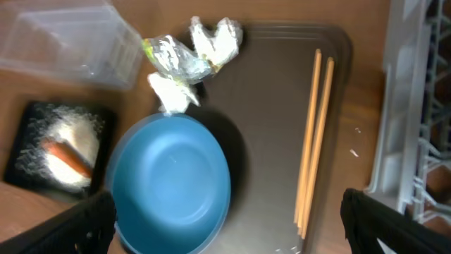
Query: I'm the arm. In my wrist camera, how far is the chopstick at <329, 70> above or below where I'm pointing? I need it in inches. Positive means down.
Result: -0.3
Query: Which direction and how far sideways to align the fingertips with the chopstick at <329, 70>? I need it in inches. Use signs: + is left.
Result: -5.8
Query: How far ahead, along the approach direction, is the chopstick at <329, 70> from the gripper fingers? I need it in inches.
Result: 9.9
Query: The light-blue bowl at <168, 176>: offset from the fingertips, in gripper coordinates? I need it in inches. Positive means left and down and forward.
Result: [3.6, 6.2, 9.1]
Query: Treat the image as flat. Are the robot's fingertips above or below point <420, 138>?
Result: below
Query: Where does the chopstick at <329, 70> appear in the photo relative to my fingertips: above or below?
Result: above
